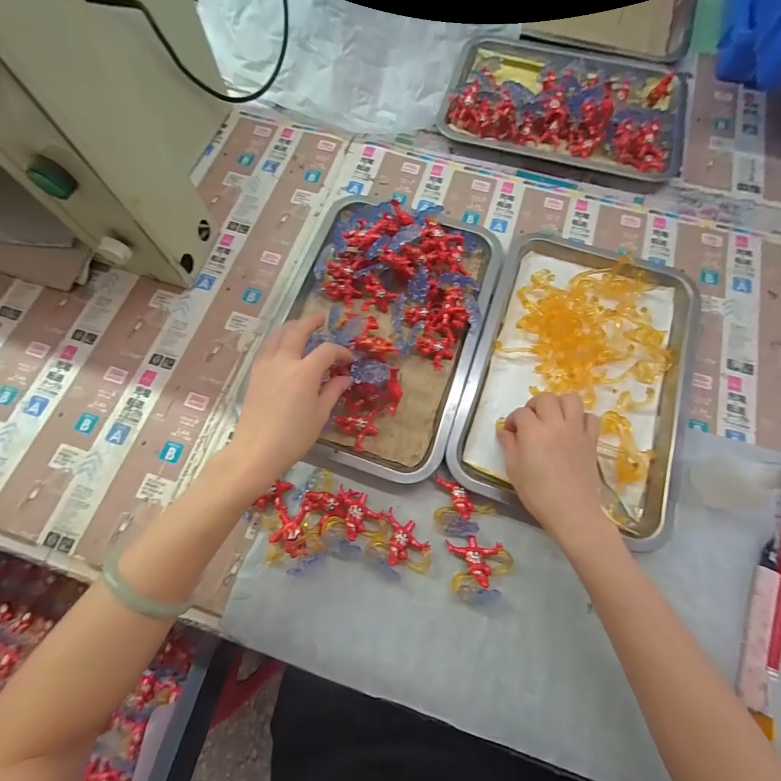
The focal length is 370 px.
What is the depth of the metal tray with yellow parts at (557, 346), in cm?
38.3
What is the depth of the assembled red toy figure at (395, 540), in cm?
33.1
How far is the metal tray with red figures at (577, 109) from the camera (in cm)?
49.6
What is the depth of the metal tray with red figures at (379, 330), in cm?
38.8
